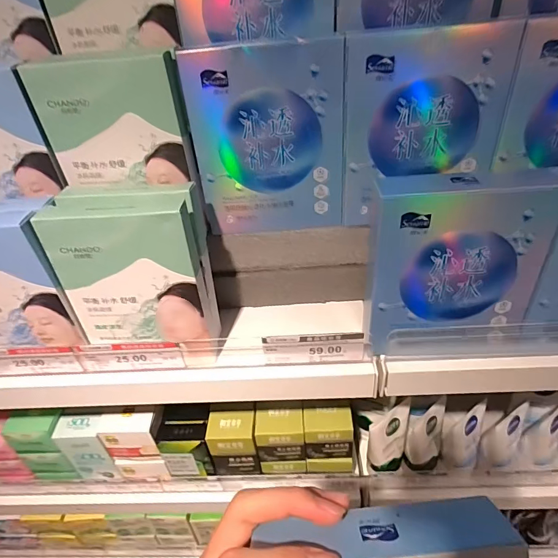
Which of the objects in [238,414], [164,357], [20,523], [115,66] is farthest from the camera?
[20,523]

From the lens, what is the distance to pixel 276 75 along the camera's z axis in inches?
13.07

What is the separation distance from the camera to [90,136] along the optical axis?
349mm

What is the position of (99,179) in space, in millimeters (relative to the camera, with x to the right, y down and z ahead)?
(-174, -96, 373)

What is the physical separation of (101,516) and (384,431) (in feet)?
1.791

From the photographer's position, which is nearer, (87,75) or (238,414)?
(87,75)

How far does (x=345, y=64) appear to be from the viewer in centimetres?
32.6

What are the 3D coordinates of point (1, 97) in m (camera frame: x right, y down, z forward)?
(-0.256, -0.168, 0.356)

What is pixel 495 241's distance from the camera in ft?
1.034

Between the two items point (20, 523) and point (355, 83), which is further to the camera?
point (20, 523)

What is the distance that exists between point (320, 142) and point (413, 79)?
9.3 centimetres

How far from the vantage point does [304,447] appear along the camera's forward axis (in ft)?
1.679

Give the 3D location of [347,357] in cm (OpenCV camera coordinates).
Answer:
(7.0, 8.0, 39.1)

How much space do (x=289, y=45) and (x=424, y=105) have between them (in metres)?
0.128

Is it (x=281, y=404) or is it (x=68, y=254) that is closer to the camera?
(x=68, y=254)

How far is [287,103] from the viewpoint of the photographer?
0.345 metres

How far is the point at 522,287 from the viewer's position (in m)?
0.340

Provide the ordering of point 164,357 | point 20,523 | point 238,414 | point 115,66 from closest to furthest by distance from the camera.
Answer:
1. point 115,66
2. point 164,357
3. point 238,414
4. point 20,523

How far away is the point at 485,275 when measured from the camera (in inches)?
13.12

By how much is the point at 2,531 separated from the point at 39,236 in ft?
2.402

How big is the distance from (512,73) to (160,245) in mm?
326

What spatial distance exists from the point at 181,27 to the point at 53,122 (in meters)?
0.145

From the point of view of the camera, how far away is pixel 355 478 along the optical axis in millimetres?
550
